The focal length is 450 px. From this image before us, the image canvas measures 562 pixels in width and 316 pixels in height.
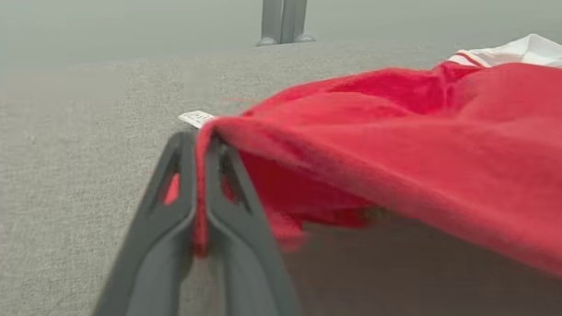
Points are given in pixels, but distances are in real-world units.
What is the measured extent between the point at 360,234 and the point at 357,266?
0.071 ft

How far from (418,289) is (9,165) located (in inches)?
10.06

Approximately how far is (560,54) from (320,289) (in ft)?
1.031

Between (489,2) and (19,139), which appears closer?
(19,139)

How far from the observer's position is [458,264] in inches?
10.01

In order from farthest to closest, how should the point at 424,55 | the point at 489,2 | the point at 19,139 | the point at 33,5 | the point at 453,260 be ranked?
the point at 489,2 → the point at 33,5 → the point at 424,55 → the point at 19,139 → the point at 453,260

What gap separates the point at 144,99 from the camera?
13.79 inches

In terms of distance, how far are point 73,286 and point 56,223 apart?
0.148ft

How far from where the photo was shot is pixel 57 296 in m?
0.210

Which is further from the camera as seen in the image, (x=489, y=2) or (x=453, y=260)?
(x=489, y=2)

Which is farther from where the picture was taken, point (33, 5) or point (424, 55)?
point (33, 5)

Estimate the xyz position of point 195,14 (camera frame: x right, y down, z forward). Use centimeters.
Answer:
(-13.5, -23.5, 70.3)

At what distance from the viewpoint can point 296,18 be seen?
2.494 feet

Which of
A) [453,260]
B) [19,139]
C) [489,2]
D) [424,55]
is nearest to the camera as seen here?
[453,260]

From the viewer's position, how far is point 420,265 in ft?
0.822

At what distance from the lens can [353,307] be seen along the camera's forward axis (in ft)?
0.751

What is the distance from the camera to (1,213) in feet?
0.800

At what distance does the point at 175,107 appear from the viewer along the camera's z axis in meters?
0.342

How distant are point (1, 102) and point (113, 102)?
0.321ft

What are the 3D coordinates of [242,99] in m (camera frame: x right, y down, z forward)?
(-0.030, -0.046, 0.353)

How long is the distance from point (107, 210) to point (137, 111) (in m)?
0.105

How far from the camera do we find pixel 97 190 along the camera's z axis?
0.867ft

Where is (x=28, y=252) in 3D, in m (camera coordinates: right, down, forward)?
(-0.136, 0.053, 0.226)
